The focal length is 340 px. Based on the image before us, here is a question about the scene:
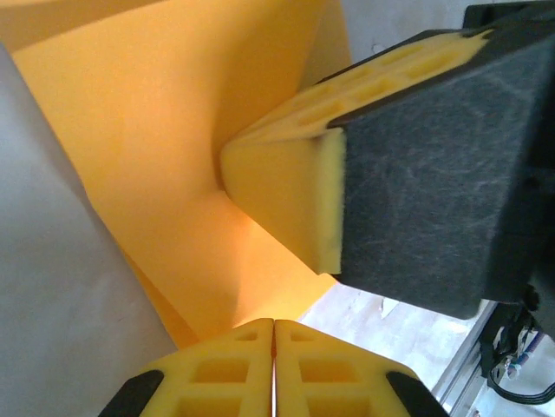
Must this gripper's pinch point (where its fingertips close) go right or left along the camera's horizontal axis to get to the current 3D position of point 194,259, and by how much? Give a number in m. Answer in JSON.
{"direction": "left", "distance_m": 0.022}

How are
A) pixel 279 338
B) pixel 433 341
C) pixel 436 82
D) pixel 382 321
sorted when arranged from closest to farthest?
pixel 436 82 → pixel 279 338 → pixel 382 321 → pixel 433 341

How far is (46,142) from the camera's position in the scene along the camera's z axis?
2.69 inches

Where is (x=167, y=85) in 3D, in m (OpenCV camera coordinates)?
(-0.025, -0.030, 0.082)

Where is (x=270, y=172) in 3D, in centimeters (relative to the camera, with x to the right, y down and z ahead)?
(0.0, -0.9, 7.5)

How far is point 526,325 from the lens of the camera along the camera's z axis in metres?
0.315

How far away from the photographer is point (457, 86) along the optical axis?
0.178ft

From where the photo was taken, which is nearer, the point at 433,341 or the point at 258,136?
the point at 258,136

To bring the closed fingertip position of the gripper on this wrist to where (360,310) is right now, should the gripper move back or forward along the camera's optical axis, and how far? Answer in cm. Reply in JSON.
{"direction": "forward", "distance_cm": 6.1}

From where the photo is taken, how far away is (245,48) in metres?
0.094

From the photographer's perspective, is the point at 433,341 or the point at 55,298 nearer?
the point at 55,298

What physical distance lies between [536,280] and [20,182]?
116 mm

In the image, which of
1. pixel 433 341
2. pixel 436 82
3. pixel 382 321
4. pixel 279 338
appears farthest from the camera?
pixel 433 341

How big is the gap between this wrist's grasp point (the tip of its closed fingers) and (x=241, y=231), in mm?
31

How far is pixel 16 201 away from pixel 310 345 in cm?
6.7

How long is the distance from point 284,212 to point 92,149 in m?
0.044

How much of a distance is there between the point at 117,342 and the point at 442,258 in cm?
7.9

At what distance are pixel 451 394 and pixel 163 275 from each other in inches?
10.22

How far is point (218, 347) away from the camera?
0.074 meters

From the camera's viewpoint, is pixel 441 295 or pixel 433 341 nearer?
pixel 441 295

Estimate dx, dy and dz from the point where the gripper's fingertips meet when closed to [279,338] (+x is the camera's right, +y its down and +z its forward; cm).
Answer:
(0.1, -0.5, -1.6)

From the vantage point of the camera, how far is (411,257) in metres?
0.071

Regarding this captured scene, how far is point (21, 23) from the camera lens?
6.3 cm

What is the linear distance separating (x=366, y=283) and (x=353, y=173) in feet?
0.089

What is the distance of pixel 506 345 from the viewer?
11.83 inches

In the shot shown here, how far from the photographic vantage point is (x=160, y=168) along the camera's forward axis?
0.276ft

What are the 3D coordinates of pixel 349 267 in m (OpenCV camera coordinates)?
(0.017, 0.012, 0.074)
